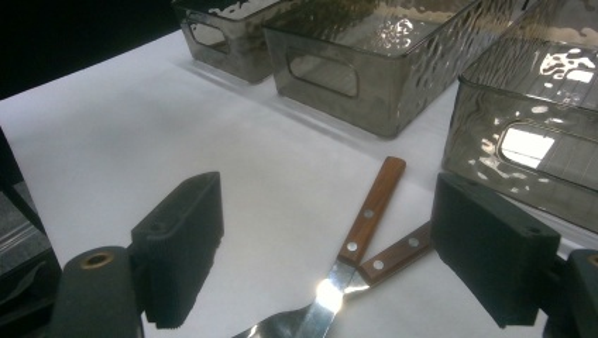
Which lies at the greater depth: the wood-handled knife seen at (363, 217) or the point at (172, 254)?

The wood-handled knife seen at (363, 217).

